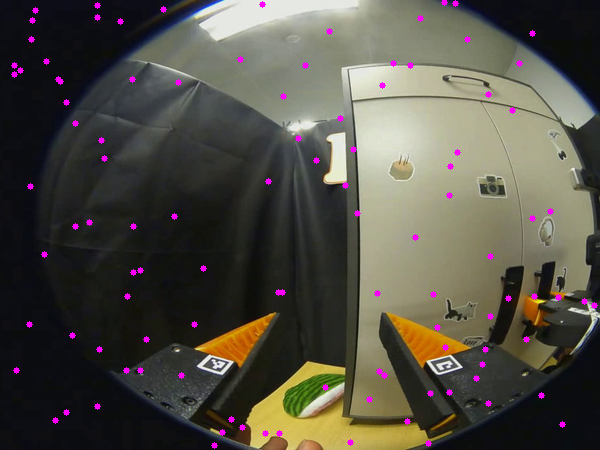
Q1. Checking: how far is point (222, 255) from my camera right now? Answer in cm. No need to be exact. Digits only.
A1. 67

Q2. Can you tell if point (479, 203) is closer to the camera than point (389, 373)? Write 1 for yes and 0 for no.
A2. 1

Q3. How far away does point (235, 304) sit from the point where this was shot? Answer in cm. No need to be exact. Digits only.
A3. 68

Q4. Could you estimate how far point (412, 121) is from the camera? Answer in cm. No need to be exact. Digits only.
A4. 25

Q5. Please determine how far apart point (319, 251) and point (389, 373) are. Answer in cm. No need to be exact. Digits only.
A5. 78

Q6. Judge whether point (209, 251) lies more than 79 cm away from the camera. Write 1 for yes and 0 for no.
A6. 0

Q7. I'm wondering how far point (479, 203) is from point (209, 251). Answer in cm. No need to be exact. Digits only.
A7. 71

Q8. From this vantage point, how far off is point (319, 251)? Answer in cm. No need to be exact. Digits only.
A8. 99

